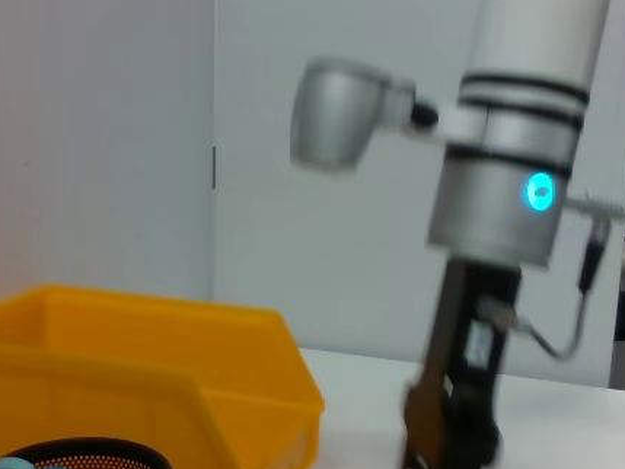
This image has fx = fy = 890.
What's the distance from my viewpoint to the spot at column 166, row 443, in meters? The depth is 0.47 meters.
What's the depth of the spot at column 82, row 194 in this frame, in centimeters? I'd say 68 centimeters.
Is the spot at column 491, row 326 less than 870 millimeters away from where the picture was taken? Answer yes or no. yes
